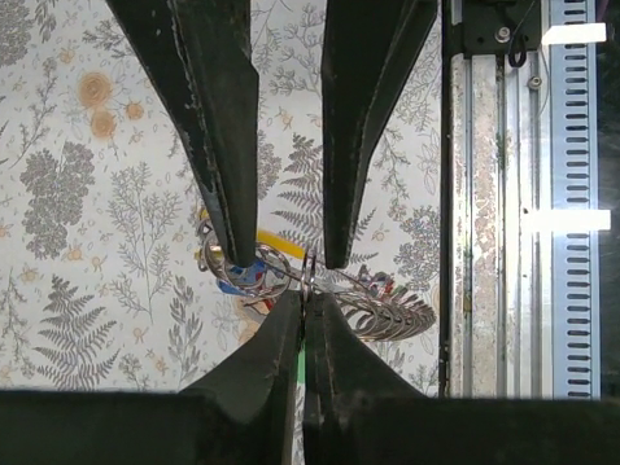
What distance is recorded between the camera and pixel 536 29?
0.467 m

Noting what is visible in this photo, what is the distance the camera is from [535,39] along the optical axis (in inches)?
18.39

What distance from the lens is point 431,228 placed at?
0.477 metres

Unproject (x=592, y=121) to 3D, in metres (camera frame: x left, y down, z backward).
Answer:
(-0.259, -0.103, -0.459)

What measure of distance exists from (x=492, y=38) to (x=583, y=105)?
10.5 centimetres

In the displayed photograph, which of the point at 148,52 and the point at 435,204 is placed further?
the point at 435,204

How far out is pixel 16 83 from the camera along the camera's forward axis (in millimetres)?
565

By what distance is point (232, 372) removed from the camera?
8.4 cm

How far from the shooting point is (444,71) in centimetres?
49.1

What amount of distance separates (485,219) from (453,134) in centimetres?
8.7

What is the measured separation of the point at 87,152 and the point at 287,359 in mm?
522

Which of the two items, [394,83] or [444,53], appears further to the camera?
[444,53]

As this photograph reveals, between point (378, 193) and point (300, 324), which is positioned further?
point (378, 193)

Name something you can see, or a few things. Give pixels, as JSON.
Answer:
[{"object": "keyring", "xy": [308, 272]}, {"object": "keys", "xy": [262, 238]}]

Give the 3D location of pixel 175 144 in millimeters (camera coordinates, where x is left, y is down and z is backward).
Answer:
(140, -92, -527)

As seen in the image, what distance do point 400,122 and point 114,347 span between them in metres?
0.370

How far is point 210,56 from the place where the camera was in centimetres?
10.4

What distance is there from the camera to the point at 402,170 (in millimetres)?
486
